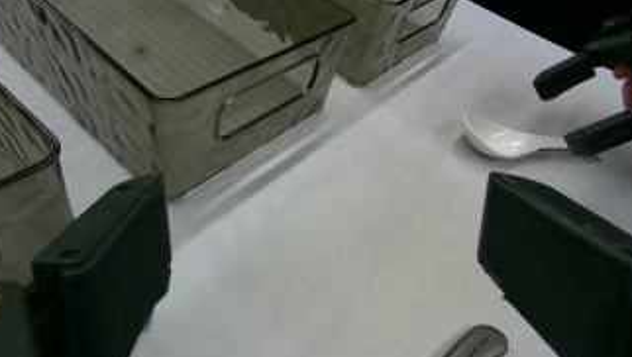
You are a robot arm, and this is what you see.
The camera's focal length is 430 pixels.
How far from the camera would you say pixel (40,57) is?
24.6 cm

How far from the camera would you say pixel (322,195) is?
26.9 cm

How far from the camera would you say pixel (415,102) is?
36.0 cm

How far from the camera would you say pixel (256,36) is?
33.5 cm

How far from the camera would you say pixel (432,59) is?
41.5 cm

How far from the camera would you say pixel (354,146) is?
30.6 cm

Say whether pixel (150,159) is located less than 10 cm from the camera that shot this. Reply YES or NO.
NO

